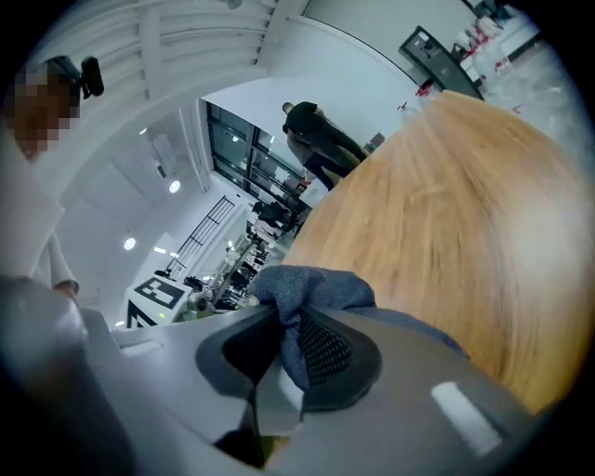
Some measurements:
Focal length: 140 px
range to the spot at (258, 138) = 357 centimetres
line length the spot at (372, 235) to the spot at (403, 158) = 25 centimetres
the spot at (372, 235) range from camera = 27 centimetres
viewer distance to the spot at (403, 158) = 30 centimetres
the spot at (399, 165)/the spot at (184, 158) farther from lens = the spot at (184, 158)
the spot at (403, 193) distance to camera = 24 centimetres
the spot at (258, 138) / the spot at (403, 193) distance = 448 centimetres
